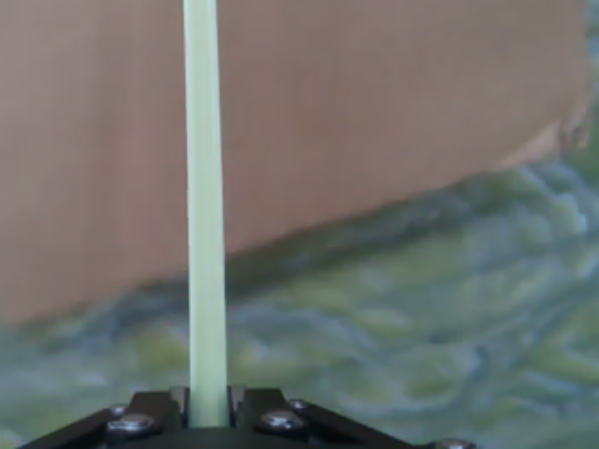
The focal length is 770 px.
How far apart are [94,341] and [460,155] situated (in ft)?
0.82

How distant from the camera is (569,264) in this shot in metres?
0.51

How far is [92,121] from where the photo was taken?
0.41m

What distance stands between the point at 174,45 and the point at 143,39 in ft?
0.05

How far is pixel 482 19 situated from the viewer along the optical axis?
41.7 cm

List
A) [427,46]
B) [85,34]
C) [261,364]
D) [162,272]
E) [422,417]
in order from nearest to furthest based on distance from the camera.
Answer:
[85,34]
[427,46]
[162,272]
[261,364]
[422,417]

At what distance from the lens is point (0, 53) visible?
38.2 centimetres

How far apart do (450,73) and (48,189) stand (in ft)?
0.76

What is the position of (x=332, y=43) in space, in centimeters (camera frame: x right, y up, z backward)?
(1.8, 9.6, -40.8)

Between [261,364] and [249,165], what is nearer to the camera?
[249,165]

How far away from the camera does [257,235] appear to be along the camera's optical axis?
458 mm

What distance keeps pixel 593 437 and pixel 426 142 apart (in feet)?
0.91

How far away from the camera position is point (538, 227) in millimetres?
492

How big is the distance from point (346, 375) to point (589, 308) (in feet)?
0.54

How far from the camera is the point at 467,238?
0.49 m

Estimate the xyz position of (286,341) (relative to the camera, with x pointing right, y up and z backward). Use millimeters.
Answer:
(-9, -75, -501)

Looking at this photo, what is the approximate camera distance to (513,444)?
0.57m

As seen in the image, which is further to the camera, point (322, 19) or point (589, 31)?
point (589, 31)

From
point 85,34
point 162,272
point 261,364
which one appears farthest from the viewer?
point 261,364

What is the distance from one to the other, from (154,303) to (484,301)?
21.1cm

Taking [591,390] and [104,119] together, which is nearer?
[104,119]

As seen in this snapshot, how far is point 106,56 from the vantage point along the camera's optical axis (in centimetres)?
39.2

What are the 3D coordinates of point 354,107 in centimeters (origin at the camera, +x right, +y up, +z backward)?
(3.1, 6.5, -42.8)
